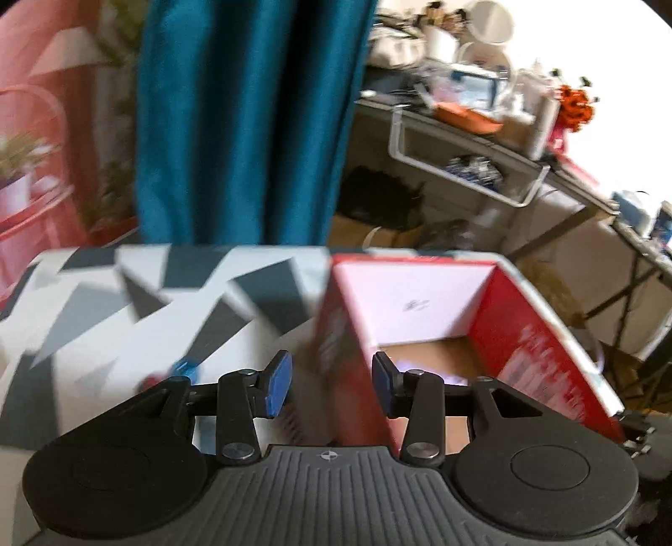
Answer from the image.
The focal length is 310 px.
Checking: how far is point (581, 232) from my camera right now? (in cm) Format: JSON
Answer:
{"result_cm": 102.4}
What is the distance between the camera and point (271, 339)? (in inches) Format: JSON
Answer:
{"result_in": 14.4}
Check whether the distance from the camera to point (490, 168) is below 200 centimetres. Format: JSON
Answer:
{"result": true}
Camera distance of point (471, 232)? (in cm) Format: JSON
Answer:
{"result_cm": 121.4}
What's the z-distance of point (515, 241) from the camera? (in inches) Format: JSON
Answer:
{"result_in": 44.2}
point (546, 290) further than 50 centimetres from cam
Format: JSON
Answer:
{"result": true}
